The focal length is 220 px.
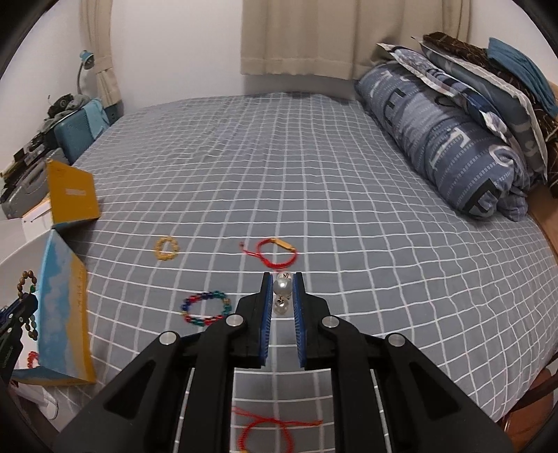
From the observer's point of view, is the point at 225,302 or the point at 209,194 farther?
the point at 209,194

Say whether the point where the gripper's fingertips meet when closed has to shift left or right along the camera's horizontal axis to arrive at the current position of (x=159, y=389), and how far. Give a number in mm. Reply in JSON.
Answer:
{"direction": "left", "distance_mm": 35}

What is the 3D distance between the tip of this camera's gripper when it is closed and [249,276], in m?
0.20

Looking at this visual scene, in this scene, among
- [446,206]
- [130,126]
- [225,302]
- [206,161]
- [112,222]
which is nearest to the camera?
[225,302]

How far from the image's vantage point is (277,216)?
0.41 m

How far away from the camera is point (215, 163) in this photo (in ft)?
1.90

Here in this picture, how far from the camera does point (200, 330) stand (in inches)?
9.78

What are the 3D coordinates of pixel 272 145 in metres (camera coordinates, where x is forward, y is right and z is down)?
(0.667, -0.039, -0.267)

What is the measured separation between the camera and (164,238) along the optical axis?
14.14 inches

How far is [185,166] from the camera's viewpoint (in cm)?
56.9

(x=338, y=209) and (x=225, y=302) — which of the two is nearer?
(x=225, y=302)

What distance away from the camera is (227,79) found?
3.024 feet

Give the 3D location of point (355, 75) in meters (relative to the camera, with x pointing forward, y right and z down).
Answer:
(0.829, 0.352, -0.752)

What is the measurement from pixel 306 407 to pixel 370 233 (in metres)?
0.31

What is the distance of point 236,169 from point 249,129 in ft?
0.97

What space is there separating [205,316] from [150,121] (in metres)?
1.05

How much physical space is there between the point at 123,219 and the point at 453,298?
68.7cm

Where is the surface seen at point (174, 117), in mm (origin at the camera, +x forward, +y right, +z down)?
(849, -537, -536)

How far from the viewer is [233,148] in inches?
25.64

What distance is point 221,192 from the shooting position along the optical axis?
0.47 meters

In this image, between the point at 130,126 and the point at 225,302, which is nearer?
the point at 225,302

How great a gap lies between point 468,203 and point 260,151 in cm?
61.0

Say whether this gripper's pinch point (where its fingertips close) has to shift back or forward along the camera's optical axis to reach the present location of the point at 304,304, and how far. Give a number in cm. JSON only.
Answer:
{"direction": "back", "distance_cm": 4.2}

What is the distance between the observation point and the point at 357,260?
33.8 centimetres

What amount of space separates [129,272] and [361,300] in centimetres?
38.5

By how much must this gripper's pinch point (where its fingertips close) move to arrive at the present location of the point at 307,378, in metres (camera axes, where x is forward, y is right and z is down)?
(0.084, 0.027, 0.147)

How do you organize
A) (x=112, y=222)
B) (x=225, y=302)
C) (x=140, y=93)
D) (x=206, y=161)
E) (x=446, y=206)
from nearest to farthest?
(x=225, y=302) < (x=112, y=222) < (x=446, y=206) < (x=206, y=161) < (x=140, y=93)
